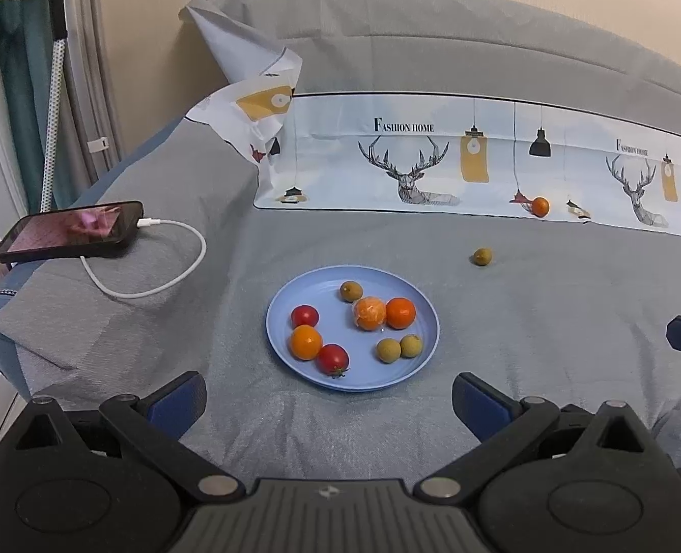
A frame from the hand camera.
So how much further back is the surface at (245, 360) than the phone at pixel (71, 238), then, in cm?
11.6
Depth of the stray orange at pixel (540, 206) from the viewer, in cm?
66.3
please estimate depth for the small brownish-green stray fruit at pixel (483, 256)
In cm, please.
55.0
